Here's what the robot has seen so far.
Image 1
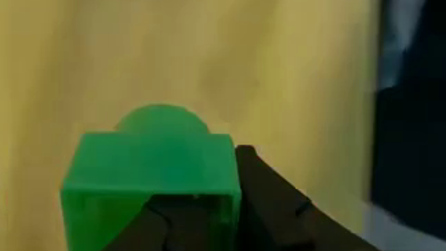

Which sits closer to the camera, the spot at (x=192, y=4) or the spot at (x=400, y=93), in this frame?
The spot at (x=192, y=4)

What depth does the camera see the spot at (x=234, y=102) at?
~281 mm

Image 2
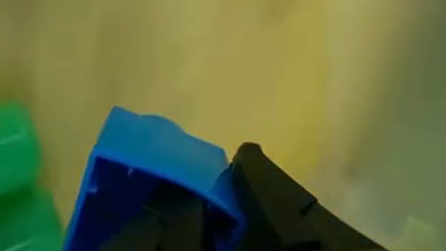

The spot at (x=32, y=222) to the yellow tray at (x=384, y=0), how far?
~169 mm

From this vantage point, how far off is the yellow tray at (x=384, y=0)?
~201 mm

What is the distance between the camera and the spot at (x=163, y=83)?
~166 mm

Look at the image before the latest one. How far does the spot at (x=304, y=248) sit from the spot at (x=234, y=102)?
~219 mm

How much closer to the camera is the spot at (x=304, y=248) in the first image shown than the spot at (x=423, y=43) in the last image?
161 mm

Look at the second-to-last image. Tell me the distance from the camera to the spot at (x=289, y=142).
~305 mm

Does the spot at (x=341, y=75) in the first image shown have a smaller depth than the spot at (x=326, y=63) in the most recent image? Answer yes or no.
No

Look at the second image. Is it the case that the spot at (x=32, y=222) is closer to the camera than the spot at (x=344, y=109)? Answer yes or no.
Yes

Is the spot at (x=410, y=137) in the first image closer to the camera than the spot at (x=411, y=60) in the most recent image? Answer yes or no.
No

